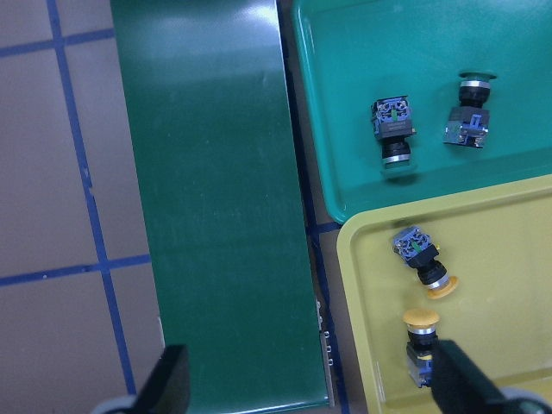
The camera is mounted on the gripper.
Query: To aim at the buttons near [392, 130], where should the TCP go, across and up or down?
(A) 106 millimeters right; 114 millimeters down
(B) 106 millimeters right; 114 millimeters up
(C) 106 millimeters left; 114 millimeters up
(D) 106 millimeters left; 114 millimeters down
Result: (B) 106 millimeters right; 114 millimeters up
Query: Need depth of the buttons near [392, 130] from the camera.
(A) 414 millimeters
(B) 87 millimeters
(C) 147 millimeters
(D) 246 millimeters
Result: (A) 414 millimeters
